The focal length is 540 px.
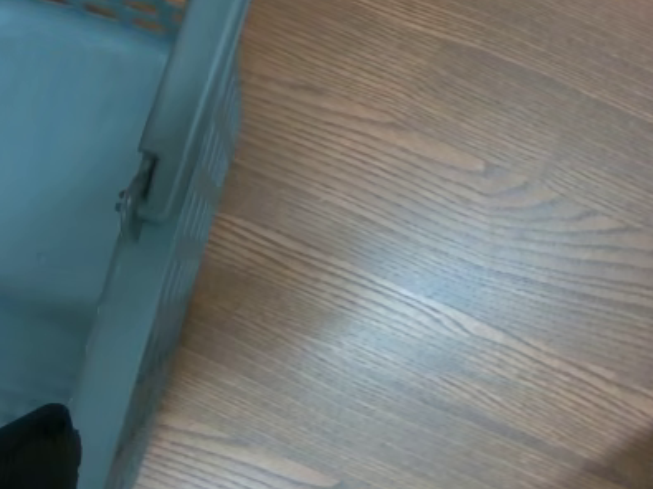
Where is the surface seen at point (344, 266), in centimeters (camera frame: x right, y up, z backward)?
(1.5, -1.8, -43.4)

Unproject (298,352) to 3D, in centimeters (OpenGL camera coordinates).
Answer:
(-2.2, -8.6, -42.9)

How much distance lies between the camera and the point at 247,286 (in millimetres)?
430

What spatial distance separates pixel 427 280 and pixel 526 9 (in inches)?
9.67

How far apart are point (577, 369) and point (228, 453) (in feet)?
0.95

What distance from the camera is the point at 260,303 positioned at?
430 mm

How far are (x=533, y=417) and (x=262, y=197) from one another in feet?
0.93

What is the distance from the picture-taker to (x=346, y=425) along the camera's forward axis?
427 millimetres

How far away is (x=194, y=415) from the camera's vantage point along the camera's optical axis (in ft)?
1.39

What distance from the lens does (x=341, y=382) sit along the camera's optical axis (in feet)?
1.41

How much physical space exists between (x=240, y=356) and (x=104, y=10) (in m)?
0.28

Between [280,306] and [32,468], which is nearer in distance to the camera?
[32,468]

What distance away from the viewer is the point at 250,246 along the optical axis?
432 mm

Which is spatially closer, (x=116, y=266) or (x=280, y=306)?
(x=116, y=266)

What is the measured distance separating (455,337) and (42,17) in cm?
40.8

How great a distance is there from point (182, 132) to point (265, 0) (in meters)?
0.33

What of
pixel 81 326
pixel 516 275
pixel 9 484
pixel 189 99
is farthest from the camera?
pixel 516 275

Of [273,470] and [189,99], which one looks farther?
[273,470]

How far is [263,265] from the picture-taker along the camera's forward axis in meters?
0.43

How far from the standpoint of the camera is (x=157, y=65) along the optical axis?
0.42 m

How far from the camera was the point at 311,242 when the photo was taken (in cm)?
43.4

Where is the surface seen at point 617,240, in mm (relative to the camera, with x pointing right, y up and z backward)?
(245, 3, -442)

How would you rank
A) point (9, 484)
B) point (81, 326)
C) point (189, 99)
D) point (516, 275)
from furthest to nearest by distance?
point (516, 275) > point (81, 326) > point (189, 99) > point (9, 484)
